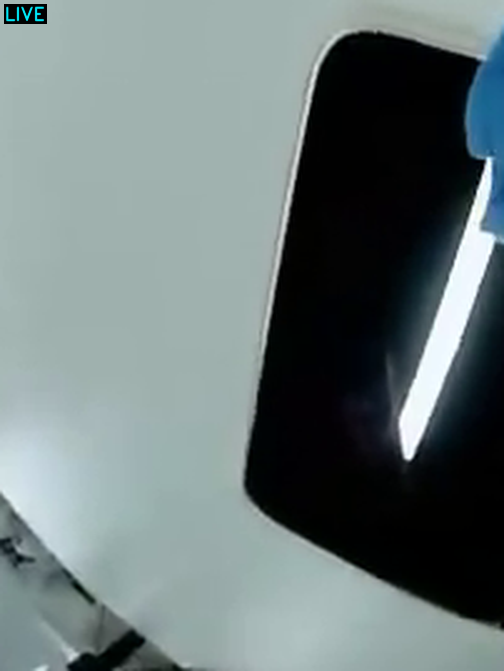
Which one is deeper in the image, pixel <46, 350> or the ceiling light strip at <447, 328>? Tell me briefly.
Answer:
Probably pixel <46, 350>.
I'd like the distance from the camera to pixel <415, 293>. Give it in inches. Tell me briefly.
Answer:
Roughly 6.1 in.
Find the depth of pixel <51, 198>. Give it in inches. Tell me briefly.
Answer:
Somewhere near 11.2 in.
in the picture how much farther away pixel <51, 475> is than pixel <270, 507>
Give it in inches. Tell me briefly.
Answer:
Something like 9.8 in.
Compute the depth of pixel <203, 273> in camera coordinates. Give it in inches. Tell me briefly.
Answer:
Approximately 8.6 in.
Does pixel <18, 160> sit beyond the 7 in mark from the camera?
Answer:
yes
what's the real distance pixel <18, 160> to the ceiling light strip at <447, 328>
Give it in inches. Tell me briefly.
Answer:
My estimate is 10.8 in.
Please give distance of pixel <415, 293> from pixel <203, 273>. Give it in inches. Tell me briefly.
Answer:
Roughly 3.8 in in a straight line.
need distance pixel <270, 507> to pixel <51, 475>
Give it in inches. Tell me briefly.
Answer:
Around 13.2 in, point to point.
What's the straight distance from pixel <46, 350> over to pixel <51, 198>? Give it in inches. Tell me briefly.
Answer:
Somewhere around 5.0 in.
